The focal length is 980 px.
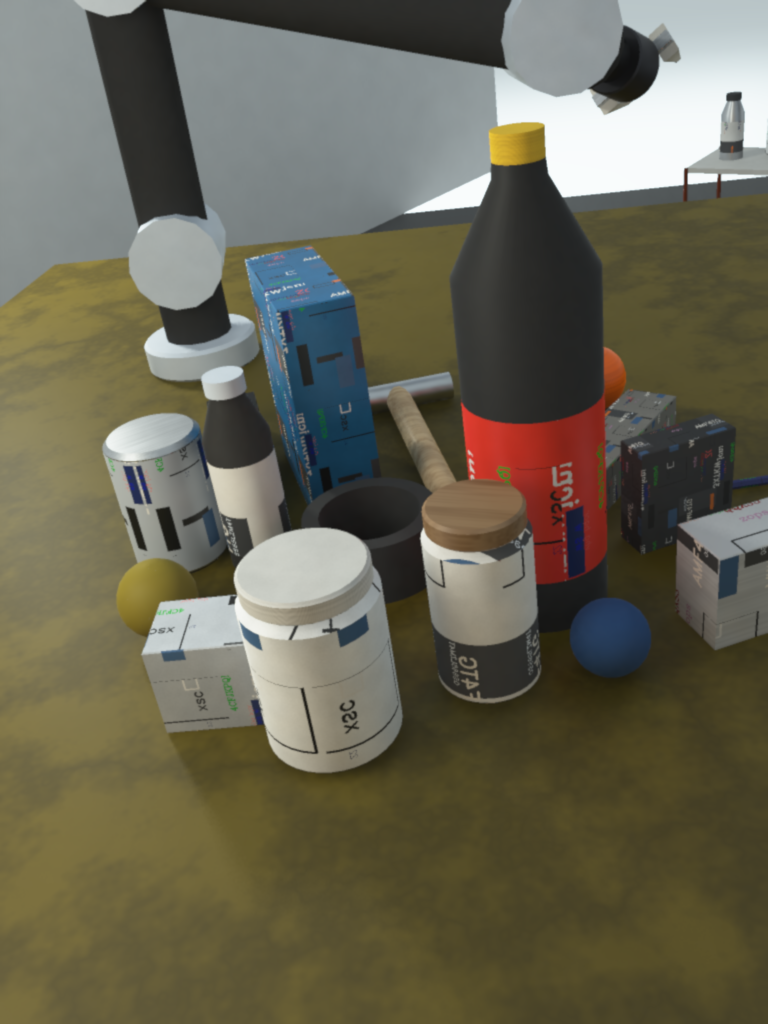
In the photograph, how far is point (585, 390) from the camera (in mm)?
570

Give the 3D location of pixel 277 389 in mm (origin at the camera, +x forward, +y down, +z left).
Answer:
(839, -105, 91)

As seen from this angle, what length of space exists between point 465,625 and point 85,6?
0.725 meters

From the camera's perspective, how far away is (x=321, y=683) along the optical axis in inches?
20.70

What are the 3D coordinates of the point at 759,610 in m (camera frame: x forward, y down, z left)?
(0.608, 0.061, -0.233)

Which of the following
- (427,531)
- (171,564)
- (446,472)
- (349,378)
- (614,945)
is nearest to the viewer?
(614,945)

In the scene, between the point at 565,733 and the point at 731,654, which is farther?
the point at 731,654

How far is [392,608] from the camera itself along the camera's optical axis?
2.281 ft

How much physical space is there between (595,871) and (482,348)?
0.286m

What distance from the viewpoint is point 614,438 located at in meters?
0.787

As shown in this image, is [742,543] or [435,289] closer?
[742,543]

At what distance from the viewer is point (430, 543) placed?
0.558 meters

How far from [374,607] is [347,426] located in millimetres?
261

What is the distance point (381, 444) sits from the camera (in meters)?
0.916

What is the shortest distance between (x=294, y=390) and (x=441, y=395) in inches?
10.45

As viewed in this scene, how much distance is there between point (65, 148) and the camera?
3.533 m

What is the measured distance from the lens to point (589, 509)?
2.009 feet
